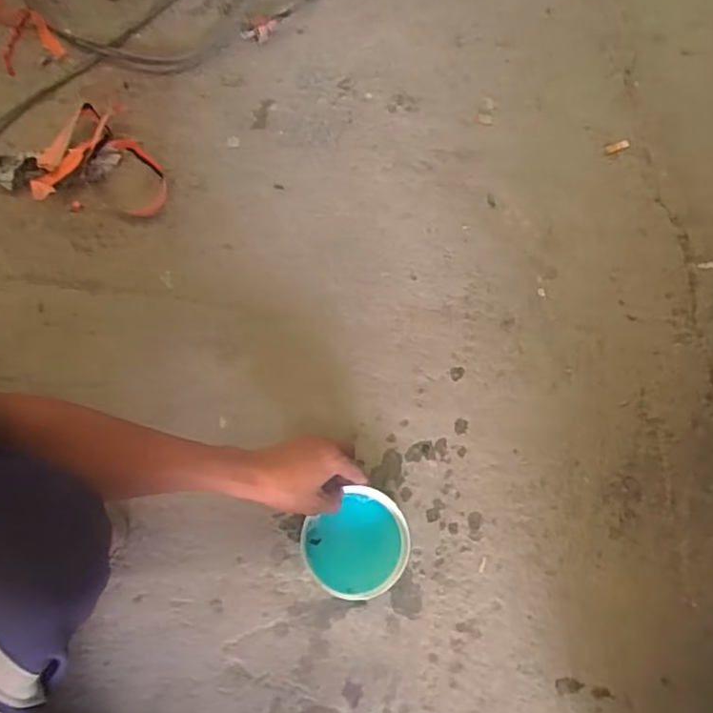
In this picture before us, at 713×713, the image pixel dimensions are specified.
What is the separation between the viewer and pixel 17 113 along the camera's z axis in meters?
0.843

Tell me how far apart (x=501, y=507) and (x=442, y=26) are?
0.739 m

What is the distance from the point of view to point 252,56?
3.035 feet

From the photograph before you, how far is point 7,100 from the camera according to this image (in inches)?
33.57

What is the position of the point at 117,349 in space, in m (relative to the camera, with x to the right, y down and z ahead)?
(-0.292, -0.009, 0.760)

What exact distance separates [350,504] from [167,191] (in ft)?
1.579

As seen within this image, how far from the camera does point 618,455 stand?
790 mm

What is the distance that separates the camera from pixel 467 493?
75.9 cm

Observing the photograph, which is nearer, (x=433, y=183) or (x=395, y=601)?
(x=395, y=601)

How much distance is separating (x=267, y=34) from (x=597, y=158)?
1.730 feet

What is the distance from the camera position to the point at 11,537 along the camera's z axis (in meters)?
0.300

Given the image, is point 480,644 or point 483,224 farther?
point 483,224

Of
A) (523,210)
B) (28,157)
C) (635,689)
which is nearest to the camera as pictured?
(635,689)

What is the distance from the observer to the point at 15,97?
857 millimetres

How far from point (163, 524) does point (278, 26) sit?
730 mm

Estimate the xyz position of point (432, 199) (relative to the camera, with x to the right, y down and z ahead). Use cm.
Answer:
(10.8, -22.3, 88.4)

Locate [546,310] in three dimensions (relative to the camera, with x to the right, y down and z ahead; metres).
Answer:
(0.260, -0.063, 0.847)

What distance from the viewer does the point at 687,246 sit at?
34.76 inches

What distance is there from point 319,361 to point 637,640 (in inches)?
19.63

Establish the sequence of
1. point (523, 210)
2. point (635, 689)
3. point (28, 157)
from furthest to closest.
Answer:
1. point (523, 210)
2. point (28, 157)
3. point (635, 689)

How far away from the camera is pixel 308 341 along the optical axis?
31.41 inches

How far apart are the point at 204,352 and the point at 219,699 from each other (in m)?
0.392
